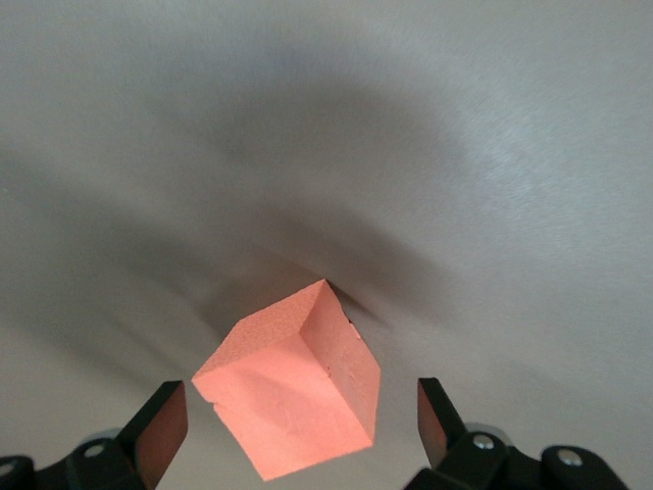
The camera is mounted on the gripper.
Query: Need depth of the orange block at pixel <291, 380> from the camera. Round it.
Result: Around 16 cm.
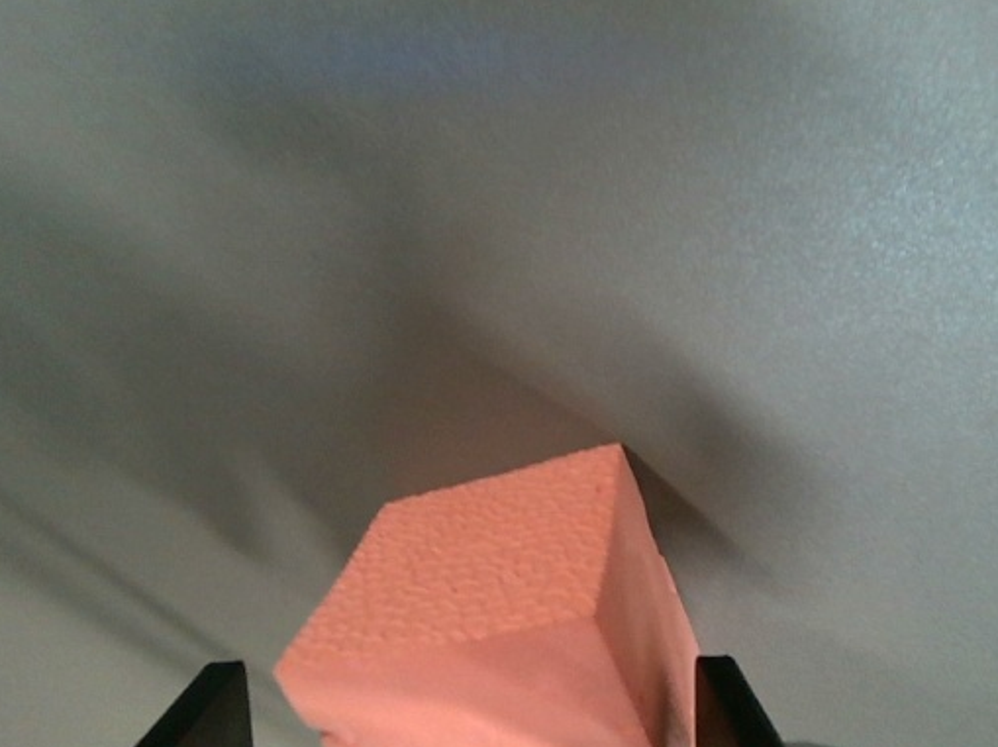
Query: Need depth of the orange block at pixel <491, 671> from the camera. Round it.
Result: Around 12 cm.
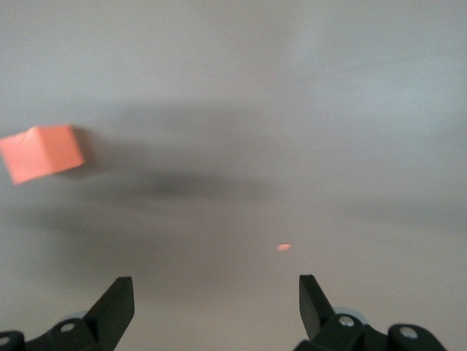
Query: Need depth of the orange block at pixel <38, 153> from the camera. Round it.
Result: Around 36 cm.
